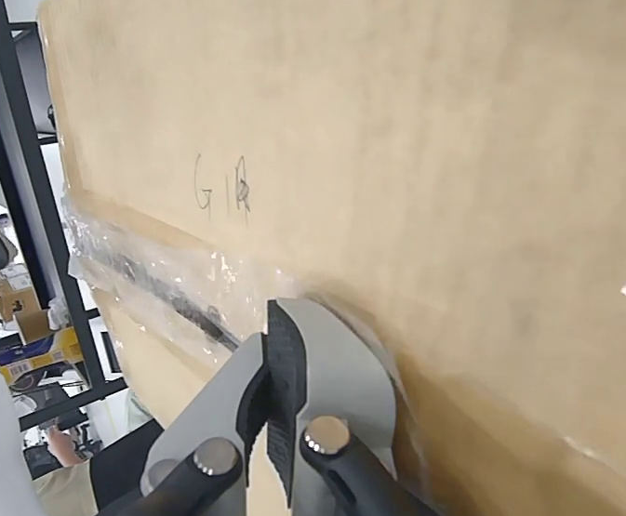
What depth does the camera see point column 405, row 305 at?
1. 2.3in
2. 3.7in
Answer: 2.
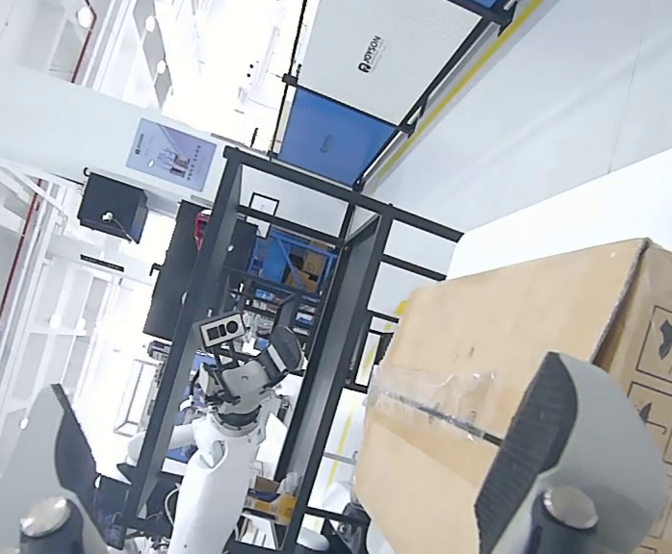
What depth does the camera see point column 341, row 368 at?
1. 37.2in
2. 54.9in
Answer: 1.
